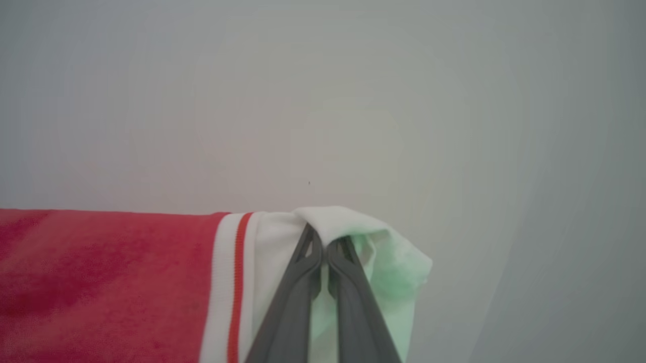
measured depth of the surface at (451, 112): 25 cm.
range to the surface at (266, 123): 24 cm.
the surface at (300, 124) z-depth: 24 cm.
